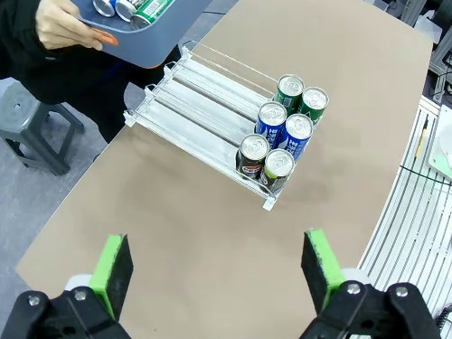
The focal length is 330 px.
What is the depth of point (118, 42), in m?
0.48
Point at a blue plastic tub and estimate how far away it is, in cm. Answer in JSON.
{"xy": [145, 48], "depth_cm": 49.1}
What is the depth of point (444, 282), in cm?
67.1
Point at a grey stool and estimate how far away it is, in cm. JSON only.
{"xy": [20, 114], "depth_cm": 128.7}
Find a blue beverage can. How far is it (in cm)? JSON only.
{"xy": [297, 132], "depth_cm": 56.3}
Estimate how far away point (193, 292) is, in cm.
57.3
